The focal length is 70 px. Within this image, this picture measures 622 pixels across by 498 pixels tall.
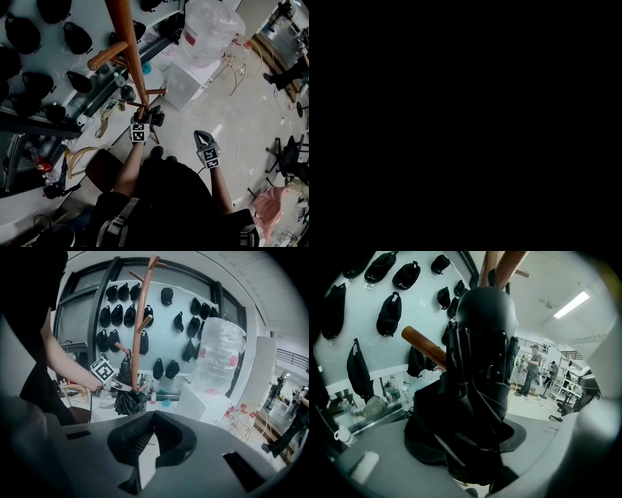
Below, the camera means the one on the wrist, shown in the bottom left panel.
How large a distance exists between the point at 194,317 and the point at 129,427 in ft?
3.785

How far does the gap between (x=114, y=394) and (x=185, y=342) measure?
46.87 inches

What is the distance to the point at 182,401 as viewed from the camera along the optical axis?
0.553 meters

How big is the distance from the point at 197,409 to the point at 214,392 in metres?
0.158

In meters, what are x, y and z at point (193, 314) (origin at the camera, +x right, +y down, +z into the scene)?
(0.500, -0.808, 0.730)

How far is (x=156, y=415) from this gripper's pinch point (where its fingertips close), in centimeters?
1.4

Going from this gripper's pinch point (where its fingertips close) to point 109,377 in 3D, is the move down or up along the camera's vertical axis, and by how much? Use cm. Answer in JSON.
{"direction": "up", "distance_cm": 4.6}

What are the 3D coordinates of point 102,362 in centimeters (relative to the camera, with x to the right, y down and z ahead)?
(-19.1, -4.5, 22.9)

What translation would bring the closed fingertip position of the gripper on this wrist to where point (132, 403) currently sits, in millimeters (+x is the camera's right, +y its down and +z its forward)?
(-98, 83, 214)

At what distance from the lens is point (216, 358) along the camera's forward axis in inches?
12.60

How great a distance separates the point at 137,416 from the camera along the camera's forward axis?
0.284 feet

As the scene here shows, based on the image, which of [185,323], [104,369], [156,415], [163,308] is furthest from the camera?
[185,323]

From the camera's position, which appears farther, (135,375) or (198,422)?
(135,375)

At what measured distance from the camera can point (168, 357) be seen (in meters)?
0.900

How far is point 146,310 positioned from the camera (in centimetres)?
65.9

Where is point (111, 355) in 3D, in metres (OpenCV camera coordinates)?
(-0.546, -0.241, 0.820)

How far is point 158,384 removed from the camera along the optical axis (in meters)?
1.200

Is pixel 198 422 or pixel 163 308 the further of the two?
pixel 163 308

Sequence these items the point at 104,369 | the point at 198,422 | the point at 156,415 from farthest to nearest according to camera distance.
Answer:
1. the point at 104,369
2. the point at 156,415
3. the point at 198,422

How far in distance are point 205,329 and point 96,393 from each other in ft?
2.273

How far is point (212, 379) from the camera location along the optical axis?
1.184ft

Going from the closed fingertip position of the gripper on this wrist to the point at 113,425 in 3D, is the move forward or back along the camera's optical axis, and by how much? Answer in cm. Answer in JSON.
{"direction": "back", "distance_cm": 5.0}

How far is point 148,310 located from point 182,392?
925 mm

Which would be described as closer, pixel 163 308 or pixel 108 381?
pixel 108 381

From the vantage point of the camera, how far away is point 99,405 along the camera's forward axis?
73.1cm

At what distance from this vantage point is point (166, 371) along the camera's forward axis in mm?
941

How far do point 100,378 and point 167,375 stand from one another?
802 millimetres
